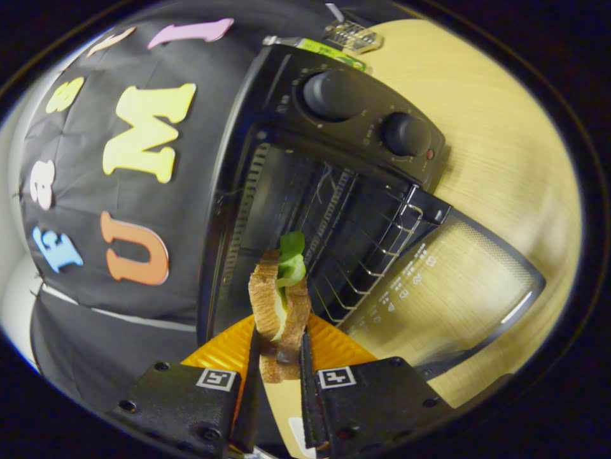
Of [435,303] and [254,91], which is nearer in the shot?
[254,91]

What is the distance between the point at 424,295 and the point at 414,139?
161mm

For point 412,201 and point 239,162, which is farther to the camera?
point 412,201

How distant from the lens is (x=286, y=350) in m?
0.099

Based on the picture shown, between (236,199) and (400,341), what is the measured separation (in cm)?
22.5

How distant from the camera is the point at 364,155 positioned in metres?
0.125

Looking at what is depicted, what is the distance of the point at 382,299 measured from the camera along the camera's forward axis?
219 mm

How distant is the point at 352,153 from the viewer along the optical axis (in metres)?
0.121

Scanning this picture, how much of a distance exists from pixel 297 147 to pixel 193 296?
28.78 inches

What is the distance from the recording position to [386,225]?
186mm

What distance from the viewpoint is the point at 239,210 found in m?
0.123

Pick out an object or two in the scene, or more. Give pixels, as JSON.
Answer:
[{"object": "wire rack", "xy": [370, 236]}, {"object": "light wooden tabletop", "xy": [504, 141]}, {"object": "black toaster oven", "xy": [312, 159]}]

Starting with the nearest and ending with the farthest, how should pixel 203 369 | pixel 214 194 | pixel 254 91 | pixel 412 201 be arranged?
1. pixel 203 369
2. pixel 254 91
3. pixel 214 194
4. pixel 412 201

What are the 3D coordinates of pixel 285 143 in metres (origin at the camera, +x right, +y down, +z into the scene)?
(-0.010, -0.055, 0.106)

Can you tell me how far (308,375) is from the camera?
0.064 m

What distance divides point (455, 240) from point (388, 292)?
103 mm

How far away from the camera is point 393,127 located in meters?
0.112

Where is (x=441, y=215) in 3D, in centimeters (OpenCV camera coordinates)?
(11.2, -1.4, 14.0)
